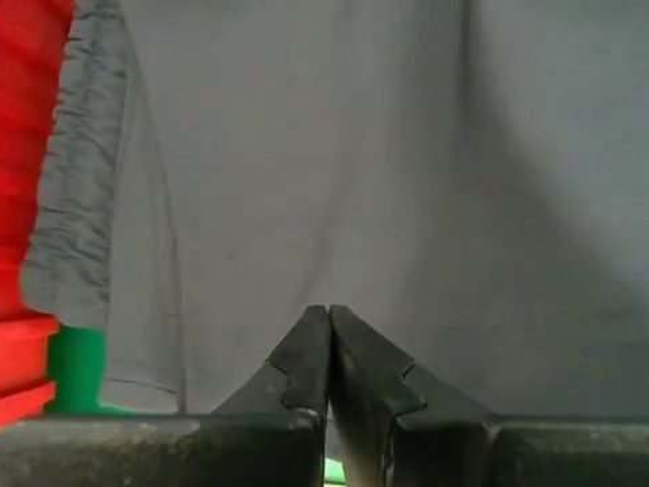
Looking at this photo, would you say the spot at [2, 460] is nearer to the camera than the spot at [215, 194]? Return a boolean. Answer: True
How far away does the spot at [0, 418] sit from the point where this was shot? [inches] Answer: 6.8 inches.
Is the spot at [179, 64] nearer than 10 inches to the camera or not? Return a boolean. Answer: True
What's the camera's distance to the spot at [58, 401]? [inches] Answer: That's 8.0 inches.
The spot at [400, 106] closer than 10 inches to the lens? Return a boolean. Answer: True
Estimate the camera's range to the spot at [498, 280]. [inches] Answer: 7.0 inches, roughly.
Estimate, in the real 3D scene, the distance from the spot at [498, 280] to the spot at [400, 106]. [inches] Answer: roughly 3.2 inches
